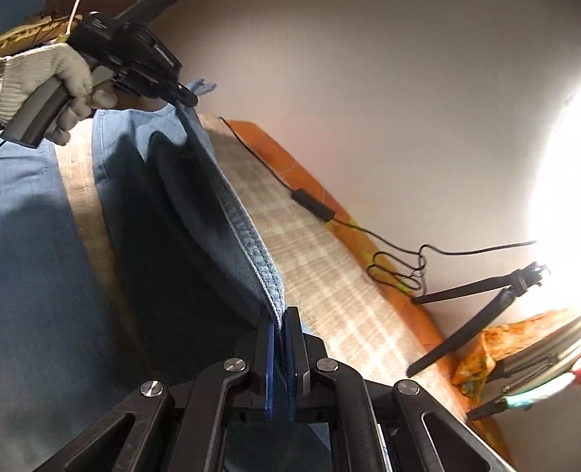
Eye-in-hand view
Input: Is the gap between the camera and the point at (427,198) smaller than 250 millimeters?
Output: No
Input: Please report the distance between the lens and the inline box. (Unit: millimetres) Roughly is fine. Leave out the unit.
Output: 375
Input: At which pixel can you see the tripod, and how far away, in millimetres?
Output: (481,320), 253 millimeters
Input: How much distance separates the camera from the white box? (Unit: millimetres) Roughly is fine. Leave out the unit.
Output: No white box in this image
